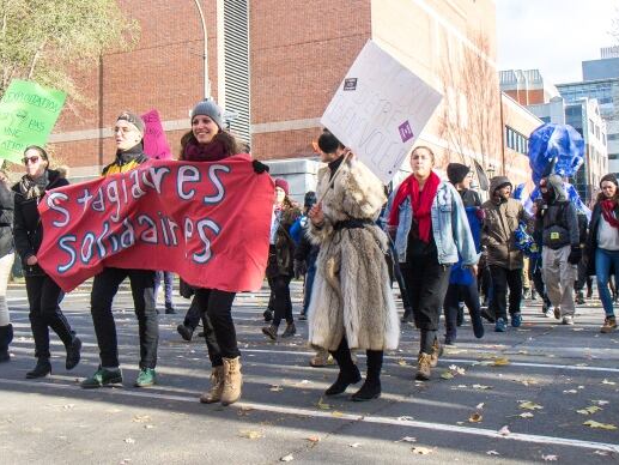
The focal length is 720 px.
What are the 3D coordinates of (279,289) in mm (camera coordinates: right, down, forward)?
(-358, 684, 8686)

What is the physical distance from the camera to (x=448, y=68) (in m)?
39.7

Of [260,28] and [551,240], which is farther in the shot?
[260,28]

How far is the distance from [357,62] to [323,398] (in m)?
2.49

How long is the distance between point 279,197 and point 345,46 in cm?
2425

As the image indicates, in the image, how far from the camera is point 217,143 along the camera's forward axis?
17.1ft

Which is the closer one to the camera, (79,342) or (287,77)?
(79,342)

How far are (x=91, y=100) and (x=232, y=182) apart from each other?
31.6 meters

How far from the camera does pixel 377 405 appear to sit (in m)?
4.94

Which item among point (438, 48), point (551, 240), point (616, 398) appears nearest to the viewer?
point (616, 398)

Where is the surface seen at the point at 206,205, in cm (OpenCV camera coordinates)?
(-73, -19, 517)

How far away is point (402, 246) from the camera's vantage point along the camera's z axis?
595 cm

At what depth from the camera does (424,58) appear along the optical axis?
3625cm

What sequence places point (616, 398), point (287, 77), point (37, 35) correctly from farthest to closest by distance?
1. point (287, 77)
2. point (37, 35)
3. point (616, 398)

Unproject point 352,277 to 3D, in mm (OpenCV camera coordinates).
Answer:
(310, 322, 5153)

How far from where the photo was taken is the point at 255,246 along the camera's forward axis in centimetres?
499

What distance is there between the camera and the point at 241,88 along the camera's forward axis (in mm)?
32228

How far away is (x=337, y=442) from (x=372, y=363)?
3.95 ft

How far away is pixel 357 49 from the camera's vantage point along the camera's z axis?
1192 inches

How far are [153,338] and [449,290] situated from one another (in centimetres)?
340

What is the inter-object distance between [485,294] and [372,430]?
23.4 feet

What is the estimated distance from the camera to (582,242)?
10.4 metres
